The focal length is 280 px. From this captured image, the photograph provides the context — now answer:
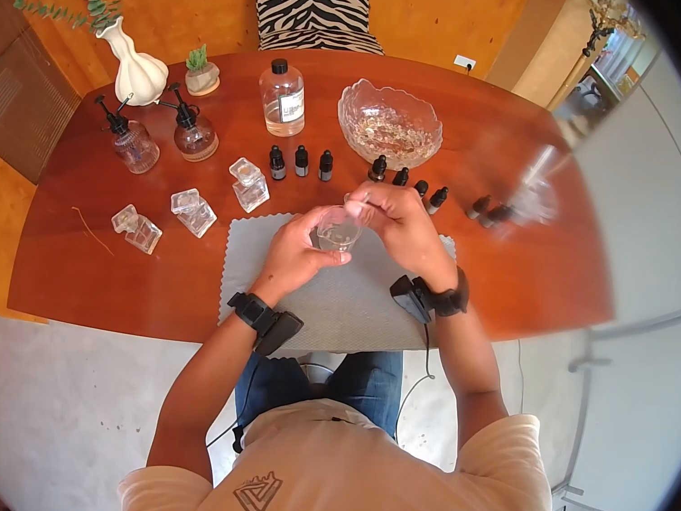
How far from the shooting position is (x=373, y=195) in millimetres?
292

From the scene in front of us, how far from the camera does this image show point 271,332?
0.35 meters

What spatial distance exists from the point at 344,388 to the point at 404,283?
0.41 metres

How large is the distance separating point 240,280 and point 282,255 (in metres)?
0.10

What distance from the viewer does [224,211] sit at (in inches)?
17.10

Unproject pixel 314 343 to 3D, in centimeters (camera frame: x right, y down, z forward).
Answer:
(-3.6, 12.6, 38.7)

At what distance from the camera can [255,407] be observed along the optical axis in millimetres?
511

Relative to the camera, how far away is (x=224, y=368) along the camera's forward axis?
309 millimetres

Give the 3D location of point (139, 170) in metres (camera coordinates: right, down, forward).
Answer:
(-0.392, -0.180, 0.432)

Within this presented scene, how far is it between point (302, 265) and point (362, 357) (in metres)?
0.45

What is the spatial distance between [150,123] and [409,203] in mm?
689

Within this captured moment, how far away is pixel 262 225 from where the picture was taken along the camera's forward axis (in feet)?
1.42

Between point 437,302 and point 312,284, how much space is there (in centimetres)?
18.8

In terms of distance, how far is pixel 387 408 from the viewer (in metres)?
0.56

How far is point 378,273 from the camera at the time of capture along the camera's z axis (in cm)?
43.3

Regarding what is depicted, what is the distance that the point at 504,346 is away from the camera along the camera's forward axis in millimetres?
1203

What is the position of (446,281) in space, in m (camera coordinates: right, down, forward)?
(0.119, 0.027, 0.295)
